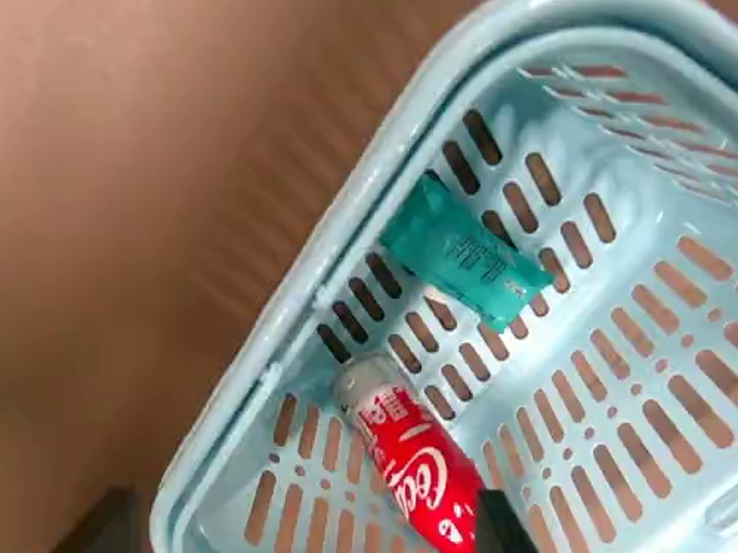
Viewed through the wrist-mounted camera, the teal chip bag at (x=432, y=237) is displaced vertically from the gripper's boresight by 7.1 cm up.
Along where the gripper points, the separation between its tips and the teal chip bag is 21.4 cm.
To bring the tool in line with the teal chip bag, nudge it right.
